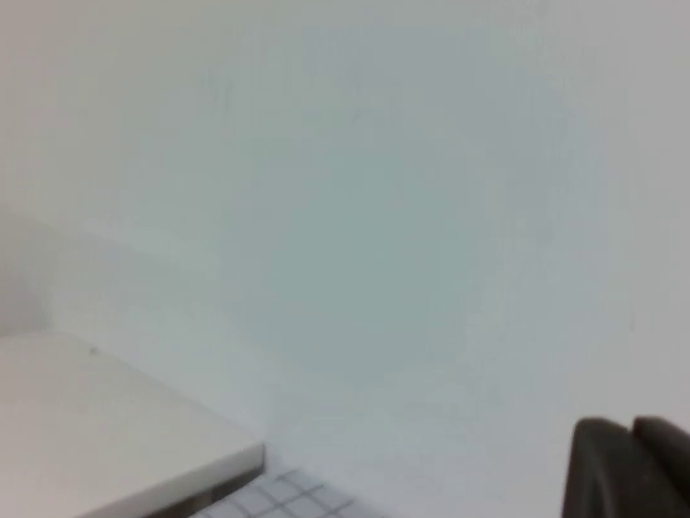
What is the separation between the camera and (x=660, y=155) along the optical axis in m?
0.537

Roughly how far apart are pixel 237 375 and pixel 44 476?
9.27 inches

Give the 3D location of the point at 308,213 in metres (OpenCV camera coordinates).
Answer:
(-0.038, -0.046, 0.780)

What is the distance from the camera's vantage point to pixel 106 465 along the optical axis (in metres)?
0.832

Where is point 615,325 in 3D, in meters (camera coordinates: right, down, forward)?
(0.201, 0.050, 0.586)

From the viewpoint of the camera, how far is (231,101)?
82.7 centimetres

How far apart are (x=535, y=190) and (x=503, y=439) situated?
220mm

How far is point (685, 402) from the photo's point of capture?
1.858 feet

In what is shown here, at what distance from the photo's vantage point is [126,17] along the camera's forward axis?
3.042ft

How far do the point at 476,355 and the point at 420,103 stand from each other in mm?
222

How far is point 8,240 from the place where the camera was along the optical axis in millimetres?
1263

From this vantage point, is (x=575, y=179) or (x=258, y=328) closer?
(x=575, y=179)

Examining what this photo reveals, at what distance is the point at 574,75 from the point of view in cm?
56.4

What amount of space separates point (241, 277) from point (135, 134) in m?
0.250

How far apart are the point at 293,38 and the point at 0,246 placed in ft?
2.566

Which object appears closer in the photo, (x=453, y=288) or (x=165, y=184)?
(x=453, y=288)

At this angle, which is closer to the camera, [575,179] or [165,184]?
[575,179]

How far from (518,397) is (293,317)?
268 millimetres

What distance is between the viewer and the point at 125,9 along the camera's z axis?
3.039ft

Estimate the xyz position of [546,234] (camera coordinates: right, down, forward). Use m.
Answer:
(0.156, -0.019, 0.606)

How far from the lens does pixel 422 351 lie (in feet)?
2.339
